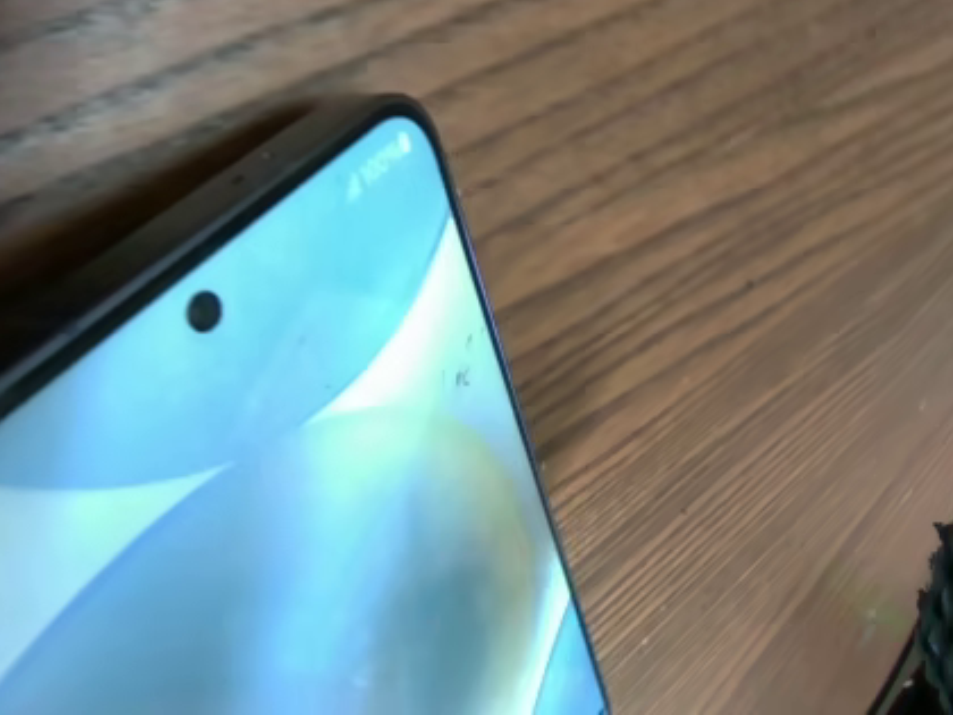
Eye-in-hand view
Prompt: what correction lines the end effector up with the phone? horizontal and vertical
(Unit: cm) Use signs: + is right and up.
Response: [-3.8, +1.8]

